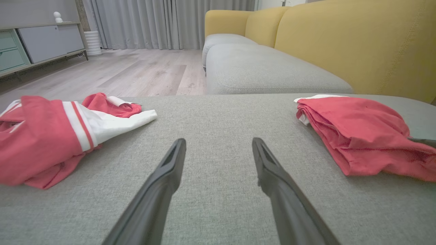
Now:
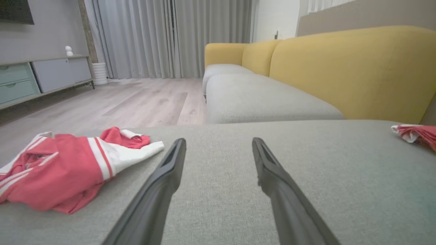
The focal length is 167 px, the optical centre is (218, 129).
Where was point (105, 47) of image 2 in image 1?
[96, 13]
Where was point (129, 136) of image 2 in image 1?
[117, 104]
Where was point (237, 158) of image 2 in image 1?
[241, 130]
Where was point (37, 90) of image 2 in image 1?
[27, 60]
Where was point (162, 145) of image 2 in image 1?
[154, 114]
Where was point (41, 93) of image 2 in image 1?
[31, 63]
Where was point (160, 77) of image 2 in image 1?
[157, 48]
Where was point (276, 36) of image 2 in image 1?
[283, 3]
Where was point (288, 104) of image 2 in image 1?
[295, 77]
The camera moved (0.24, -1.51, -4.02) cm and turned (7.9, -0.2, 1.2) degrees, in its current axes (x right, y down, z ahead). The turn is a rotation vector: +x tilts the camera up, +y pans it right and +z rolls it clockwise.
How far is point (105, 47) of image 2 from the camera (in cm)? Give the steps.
Same point in image 1: (96, 13)
Lens distortion: too large to triangulate
Depth: about 327.5 cm
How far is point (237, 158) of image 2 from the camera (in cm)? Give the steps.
Same point in image 1: (241, 130)
Lens distortion: small
Corrected for the turn = (241, 130) rotated by (-7.9, 0.2, -1.2) degrees = (242, 153)
Parallax in x = 242 - 237 = 5 px, too small to triangulate
Depth: about 29.5 cm
